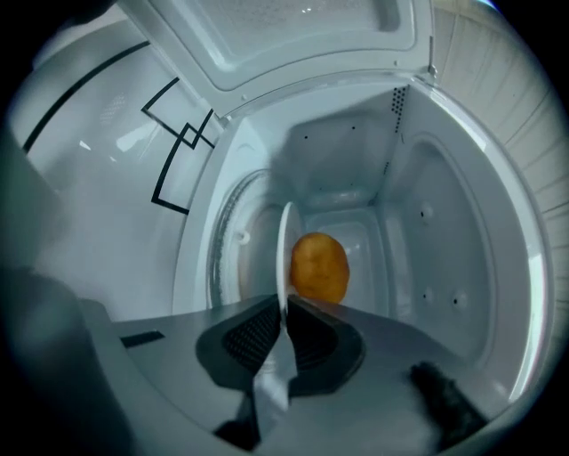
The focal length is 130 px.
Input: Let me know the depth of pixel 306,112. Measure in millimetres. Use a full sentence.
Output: In camera coordinates, pixel 306,112 has a depth of 118 mm.
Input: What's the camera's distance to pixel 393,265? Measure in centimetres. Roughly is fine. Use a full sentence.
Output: The range from the camera to pixel 393,265 is 20 cm.
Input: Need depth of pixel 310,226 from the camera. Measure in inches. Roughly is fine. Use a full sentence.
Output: The camera is separated from pixel 310,226 by 13 in.
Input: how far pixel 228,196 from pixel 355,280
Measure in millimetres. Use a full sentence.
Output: The straight-line distance between pixel 228,196 and pixel 355,280 is 283 mm.
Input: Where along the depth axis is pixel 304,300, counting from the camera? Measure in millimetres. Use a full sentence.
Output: Seen from the camera, pixel 304,300 lies at a depth of 96 mm.
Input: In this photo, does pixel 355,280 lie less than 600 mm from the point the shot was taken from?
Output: Yes
